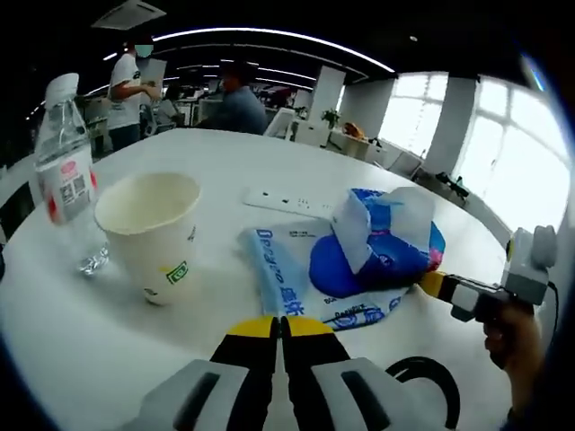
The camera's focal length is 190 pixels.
[request] Find the real distance, not the image one, between the spot at 226,264 and the spot at 433,167. Round it.
[reply] about 3.05 m
[request] Find the depth of the spot at 226,264. Round it.
[reply] about 0.17 m
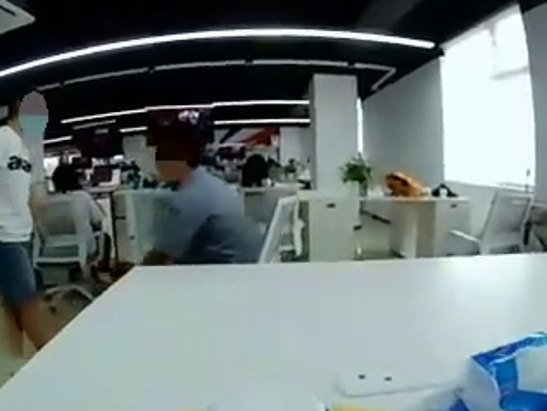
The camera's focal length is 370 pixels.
[request] Find the real distance, not the image one, between the spot at 511,235 and the spot at 54,385. Round it.
[reply] about 2.74 m
[request] Find the depth of the spot at 511,235. Round it.
[reply] about 2.23 m
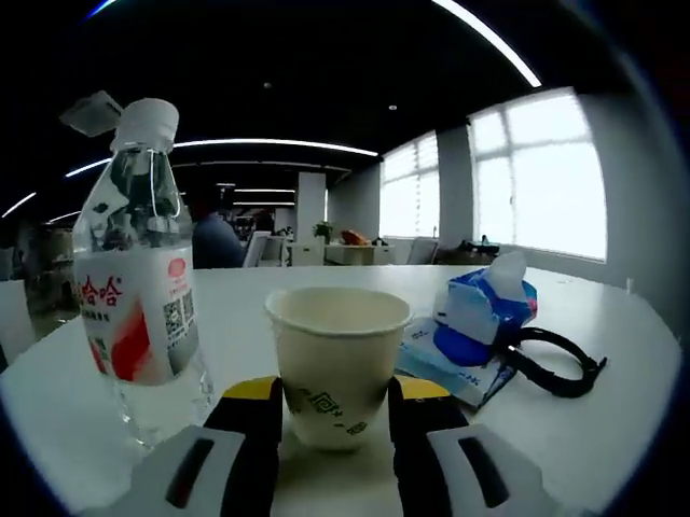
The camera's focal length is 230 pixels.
[request] Find the real distance, not the image one, between the spot at 470,429 and the spot at 317,375. Round it.
[reply] about 0.06 m
[request] Find the depth of the spot at 516,304. Round it.
[reply] about 0.20 m
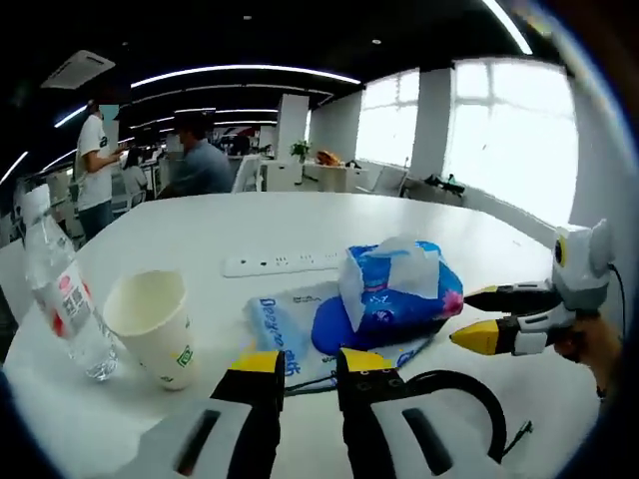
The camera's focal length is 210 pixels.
[request] Find the real distance, not the image one, between the spot at 324,127 and the spot at 285,139. Round it.
[reply] about 1.22 m
[request] Find the depth of the spot at 285,139. Round it.
[reply] about 4.93 m
